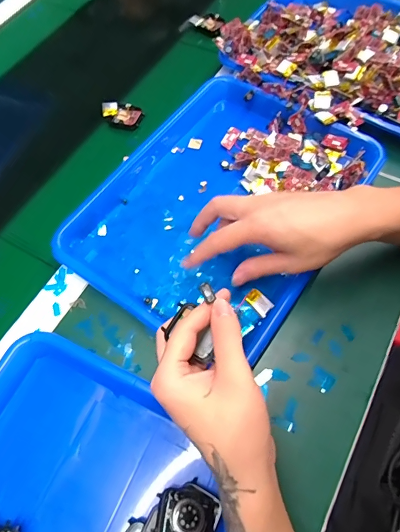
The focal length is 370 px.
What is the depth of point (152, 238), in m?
0.414
